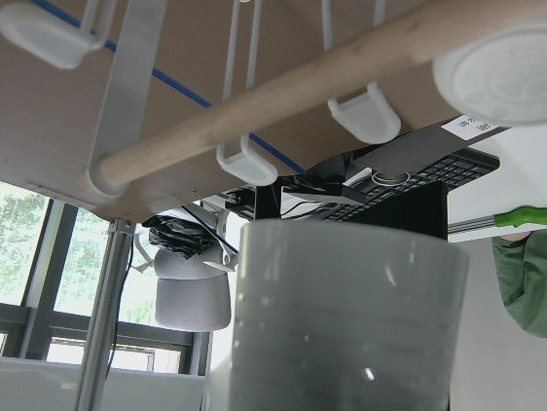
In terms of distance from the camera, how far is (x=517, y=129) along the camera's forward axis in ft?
2.043

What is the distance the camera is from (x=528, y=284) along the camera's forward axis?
121.8 cm

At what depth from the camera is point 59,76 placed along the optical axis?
0.420 metres

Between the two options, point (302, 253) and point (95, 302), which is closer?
point (302, 253)

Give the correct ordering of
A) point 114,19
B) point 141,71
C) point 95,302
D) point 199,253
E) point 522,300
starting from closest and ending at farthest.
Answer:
1. point 141,71
2. point 114,19
3. point 95,302
4. point 522,300
5. point 199,253

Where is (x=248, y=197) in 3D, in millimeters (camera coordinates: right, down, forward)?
(-47, -16, 849)

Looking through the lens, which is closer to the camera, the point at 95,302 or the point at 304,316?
the point at 304,316

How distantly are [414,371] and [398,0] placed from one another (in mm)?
276

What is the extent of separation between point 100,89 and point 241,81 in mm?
139

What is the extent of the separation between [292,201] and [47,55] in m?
0.748

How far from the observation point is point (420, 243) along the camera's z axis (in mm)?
110

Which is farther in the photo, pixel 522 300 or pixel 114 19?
pixel 522 300

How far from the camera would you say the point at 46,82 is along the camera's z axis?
0.430 m

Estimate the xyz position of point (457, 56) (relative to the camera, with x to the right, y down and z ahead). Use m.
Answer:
(0.057, -0.046, 0.137)

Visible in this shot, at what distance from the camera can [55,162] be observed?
1.949ft

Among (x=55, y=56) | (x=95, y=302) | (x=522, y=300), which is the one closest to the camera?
(x=55, y=56)

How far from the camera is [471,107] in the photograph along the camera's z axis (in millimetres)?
156

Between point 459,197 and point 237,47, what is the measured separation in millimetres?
632

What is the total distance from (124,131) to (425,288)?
154 mm

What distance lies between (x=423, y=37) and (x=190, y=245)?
2101 mm

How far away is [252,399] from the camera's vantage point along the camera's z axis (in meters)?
0.117

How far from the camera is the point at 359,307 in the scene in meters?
0.107

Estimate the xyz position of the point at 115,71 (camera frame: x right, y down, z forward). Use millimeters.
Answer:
(-75, -63, 215)
